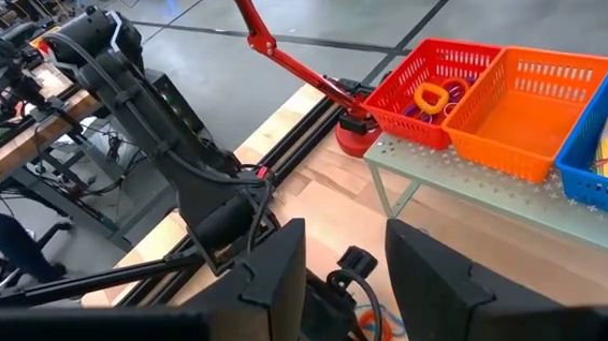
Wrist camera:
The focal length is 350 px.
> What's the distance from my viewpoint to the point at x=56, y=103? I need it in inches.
63.0 inches.
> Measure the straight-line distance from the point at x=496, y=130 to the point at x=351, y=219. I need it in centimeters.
27.6 centimeters.
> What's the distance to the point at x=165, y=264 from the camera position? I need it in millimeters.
611 millimeters.
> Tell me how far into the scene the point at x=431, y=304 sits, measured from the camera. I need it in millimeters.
73 millimeters.
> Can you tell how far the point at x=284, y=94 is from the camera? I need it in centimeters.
257.9 centimeters.
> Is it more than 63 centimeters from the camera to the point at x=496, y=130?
No.
